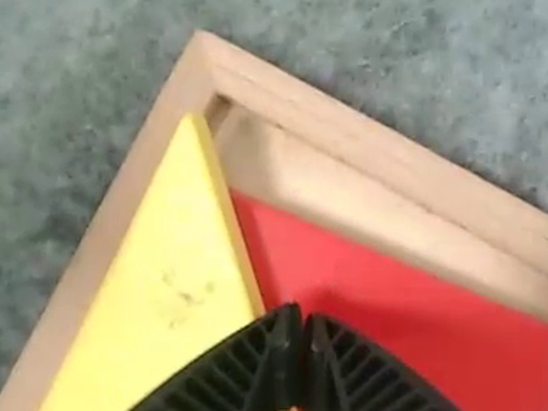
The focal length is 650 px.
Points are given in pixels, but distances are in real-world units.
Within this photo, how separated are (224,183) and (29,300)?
5.0 centimetres

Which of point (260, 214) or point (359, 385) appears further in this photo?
point (260, 214)

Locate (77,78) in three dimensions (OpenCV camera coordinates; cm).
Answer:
(-4.2, -2.7, 14.5)

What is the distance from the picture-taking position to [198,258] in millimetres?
135

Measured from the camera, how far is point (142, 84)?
144 millimetres

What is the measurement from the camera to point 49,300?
0.139 m

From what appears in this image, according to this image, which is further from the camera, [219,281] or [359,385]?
[219,281]

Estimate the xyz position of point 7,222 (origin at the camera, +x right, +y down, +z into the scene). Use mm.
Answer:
(-57, 4, 147)

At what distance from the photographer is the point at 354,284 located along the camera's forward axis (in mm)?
134

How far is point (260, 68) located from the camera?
0.134m

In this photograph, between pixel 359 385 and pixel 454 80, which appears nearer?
pixel 359 385

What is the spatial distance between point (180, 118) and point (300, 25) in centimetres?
3.3

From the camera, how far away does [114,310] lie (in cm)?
13.8

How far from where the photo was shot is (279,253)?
13.7 cm

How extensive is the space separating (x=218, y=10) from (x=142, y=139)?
1.27 inches

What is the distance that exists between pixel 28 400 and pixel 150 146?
58 millimetres

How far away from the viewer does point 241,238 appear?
136 millimetres
